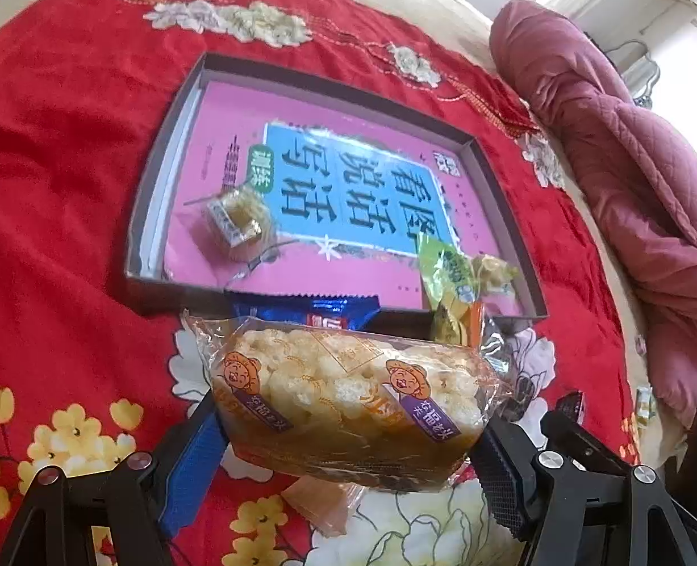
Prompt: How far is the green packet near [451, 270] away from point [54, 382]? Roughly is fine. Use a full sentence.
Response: distance from the green packet near [451, 270] to point [54, 382] is roughly 27 centimetres

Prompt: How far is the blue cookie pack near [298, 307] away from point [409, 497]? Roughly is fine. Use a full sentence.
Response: distance from the blue cookie pack near [298, 307] to point [409, 497] is roughly 12 centimetres

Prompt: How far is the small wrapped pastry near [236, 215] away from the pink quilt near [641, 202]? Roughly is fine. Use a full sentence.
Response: distance from the small wrapped pastry near [236, 215] to the pink quilt near [641, 202] is roughly 77 centimetres

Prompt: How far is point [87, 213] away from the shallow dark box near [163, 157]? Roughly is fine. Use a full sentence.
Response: distance from point [87, 213] to the shallow dark box near [163, 157] is roughly 6 centimetres

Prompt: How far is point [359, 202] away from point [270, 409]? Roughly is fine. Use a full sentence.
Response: distance from point [359, 202] to point [270, 409] is roughly 20 centimetres

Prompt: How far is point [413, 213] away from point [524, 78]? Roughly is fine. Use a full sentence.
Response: distance from point [413, 213] to point [524, 78] is roughly 64 centimetres

